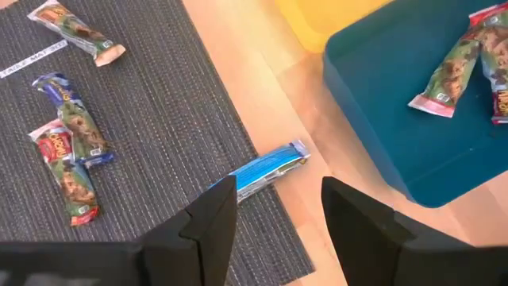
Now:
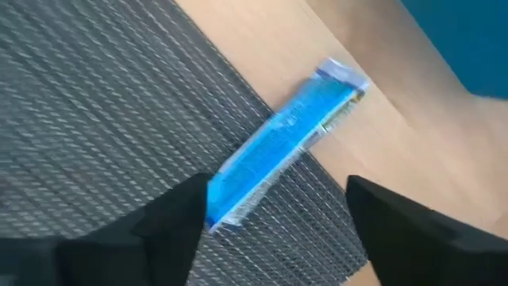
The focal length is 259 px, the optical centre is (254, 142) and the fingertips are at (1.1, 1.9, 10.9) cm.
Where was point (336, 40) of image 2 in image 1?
[305, 130]
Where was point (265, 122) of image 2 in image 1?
[252, 161]
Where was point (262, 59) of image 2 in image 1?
[261, 128]
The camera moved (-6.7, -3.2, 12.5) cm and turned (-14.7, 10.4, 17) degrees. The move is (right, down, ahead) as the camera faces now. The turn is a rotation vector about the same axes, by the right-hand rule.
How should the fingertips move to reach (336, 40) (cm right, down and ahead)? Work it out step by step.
In image 1: (305, 130)
Lens distortion: small
Without the rotation = (305, 130) rotated by (14.7, -10.4, -17) degrees = (243, 55)
Shift in x = 243 − 336 = -93 px
Pixels from centre = 243 − 254 = -11 px
Depth = (focal length × move right − pixels from centre × move ahead) ÷ shift = (259 × (-6.7) − (-11) × 12.5) ÷ (-93) = (-1735.3 − (-137.5)) ÷ (-93) = -1597.8 ÷ (-93) = 17.2 cm
Right of the camera = (x − centre x) × depth ÷ focal length = (336 − 254) × 17.2 ÷ 259 = 5.4 cm
Down from the camera = (y − centre y) × depth ÷ focal length = (40 − 142) × 17.2 ÷ 259 = -6.8 cm
Offset = (right, down, depth) − fingertips = (5.4, -6.8, 17.2) − (1.1, 1.9, 10.9) = (4.3, -8.7, 6.3) cm
Between the fingers? no
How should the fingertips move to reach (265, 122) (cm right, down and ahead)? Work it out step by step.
In image 1: (252, 161)
Lens distortion: small
Without the rotation = (252, 161) rotated by (14.7, -10.4, -17) degrees = (200, 101)
Shift in x = 200 − 265 = -65 px
Pixels from centre = 200 − 254 = -54 px
Depth = (focal length × move right − pixels from centre × move ahead) ÷ shift = (259 × (-6.7) − (-54) × 12.5) ÷ (-65) = (-1735.3 − (-675)) ÷ (-65) = -1060.3 ÷ (-65) = 16.3 cm
Right of the camera = (x − centre x) × depth ÷ focal length = (265 − 254) × 16.3 ÷ 259 = 0.7 cm
Down from the camera = (y − centre y) × depth ÷ focal length = (122 − 142) × 16.3 ÷ 259 = -1.3 cm
Offset = (right, down, depth) − fingertips = (0.7, -1.3, 16.3) − (1.1, 1.9, 10.9) = (-0.4, -3.2, 5.4) cm
Between the fingers? no
